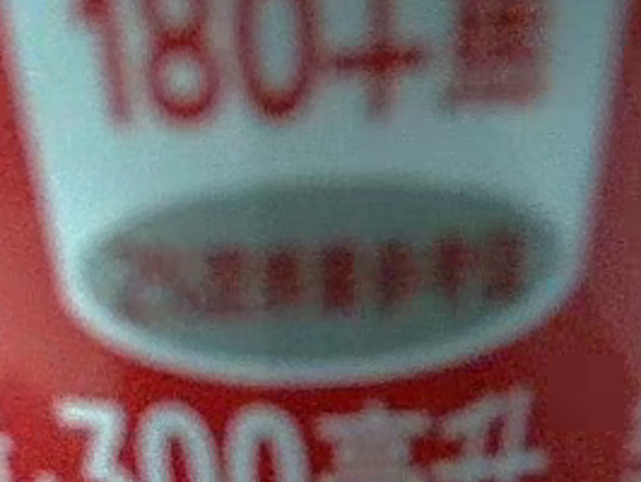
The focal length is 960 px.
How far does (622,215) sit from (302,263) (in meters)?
0.01

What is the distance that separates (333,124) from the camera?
0.04 m

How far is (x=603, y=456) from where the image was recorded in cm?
5.3

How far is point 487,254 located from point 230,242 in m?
0.01

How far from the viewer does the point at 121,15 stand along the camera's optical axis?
0.132 ft

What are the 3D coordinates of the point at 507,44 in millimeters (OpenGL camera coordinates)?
(8, 9, -42)

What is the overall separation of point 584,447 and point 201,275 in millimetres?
23

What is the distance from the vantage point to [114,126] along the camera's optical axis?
42 mm

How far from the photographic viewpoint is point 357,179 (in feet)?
0.14

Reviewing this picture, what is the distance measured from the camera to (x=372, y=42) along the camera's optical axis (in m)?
0.04

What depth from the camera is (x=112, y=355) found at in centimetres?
4.7

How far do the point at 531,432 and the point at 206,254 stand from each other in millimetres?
20

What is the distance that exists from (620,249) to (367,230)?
0.041 ft

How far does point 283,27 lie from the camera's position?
4.1 cm

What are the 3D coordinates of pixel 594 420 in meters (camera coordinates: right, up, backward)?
(0.014, -0.009, -0.052)

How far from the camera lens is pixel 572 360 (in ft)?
0.16

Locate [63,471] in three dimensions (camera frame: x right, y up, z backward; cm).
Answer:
(-1.4, -1.3, -5.0)
